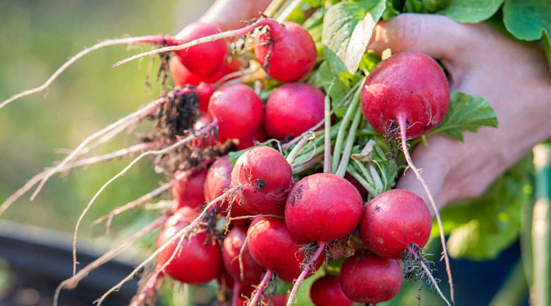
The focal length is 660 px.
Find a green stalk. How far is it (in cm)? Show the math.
Location: (344, 128)
Edge pixels: (331, 171), (360, 86)
Size in the image = sqrt((360 - 331)**2 + (171 - 86)**2) = 90 px
Physical size ~ 4.2 cm
Distance = focal length * physical size / size in the image = 660 * 4.2 / 90 = 30.8 cm
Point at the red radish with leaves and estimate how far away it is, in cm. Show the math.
Location: (409, 109)
Edge pixels: (397, 53), (452, 301)
Size in the image = sqrt((452 - 397)**2 + (301 - 53)**2) = 254 px
Physical size ~ 11.3 cm
Distance = focal length * physical size / size in the image = 660 * 11.3 / 254 = 29.4 cm
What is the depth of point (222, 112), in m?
0.33
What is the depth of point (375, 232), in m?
0.28
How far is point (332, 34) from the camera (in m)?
0.32
